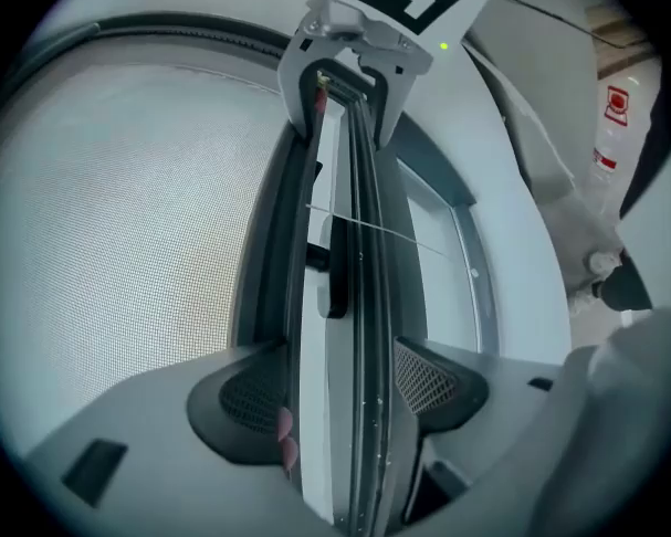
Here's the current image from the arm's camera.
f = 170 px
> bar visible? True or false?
true
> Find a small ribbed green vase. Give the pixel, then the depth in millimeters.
no small ribbed green vase in this image
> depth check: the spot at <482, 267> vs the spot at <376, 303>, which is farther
spot at <482, 267>
